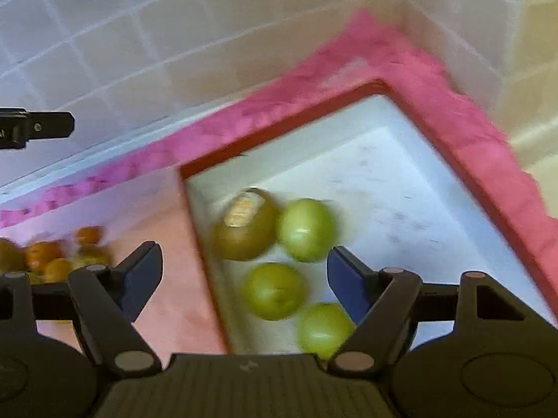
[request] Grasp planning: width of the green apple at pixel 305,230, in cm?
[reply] ~5.1 centimeters
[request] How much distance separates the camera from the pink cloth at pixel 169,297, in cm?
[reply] ~32.9 centimeters
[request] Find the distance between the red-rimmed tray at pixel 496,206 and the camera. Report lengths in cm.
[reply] ~22.7 centimeters
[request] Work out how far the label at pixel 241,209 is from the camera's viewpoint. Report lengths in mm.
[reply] ~314 millimeters
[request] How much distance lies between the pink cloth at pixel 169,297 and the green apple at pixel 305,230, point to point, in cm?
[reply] ~14.0 centimeters
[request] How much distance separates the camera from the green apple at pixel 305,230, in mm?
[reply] ~294 millimeters
